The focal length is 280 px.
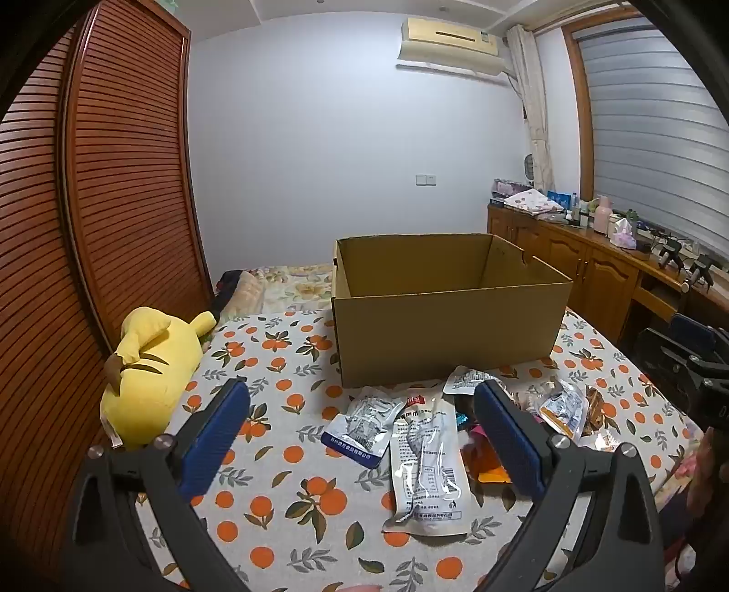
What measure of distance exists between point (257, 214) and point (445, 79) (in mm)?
1904

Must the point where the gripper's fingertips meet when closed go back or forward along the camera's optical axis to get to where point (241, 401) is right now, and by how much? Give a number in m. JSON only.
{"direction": "back", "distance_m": 0.034}

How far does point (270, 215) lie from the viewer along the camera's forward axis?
2.032m

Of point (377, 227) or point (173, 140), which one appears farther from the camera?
point (377, 227)

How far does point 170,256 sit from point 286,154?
133.9 centimetres

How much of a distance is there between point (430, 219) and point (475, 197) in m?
0.463

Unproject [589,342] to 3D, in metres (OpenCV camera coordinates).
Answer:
(0.381, 0.068, 0.354)

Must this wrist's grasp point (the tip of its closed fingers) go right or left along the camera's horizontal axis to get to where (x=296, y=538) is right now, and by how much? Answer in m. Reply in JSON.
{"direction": "left", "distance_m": 0.053}

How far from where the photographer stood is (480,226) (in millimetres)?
2276

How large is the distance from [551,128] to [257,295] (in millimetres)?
2397

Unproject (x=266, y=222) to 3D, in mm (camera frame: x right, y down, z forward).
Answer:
(-756, -632, 2051)

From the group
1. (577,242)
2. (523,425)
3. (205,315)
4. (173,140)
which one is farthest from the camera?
(577,242)

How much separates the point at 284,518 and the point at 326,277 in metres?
1.270

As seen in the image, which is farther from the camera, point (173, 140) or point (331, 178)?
point (331, 178)

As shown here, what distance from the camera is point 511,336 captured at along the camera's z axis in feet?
1.022

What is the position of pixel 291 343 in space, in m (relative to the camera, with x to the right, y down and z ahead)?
(-0.109, 0.062, 0.416)

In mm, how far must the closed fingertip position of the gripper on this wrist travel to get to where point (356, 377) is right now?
196

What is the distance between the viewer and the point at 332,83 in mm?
1618

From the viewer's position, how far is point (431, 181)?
2062 mm

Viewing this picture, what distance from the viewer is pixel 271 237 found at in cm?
211.3

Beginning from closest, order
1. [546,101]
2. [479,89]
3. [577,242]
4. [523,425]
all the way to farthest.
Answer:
[523,425], [577,242], [546,101], [479,89]

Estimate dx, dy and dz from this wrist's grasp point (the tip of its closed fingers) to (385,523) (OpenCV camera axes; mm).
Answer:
(18, 143, 43)

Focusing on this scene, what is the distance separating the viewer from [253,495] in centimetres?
19.4

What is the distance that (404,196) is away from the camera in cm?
210.1

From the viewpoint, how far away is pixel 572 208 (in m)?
1.476

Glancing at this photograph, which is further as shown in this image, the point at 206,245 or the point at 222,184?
the point at 206,245

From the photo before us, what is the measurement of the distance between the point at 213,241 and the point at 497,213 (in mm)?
2362
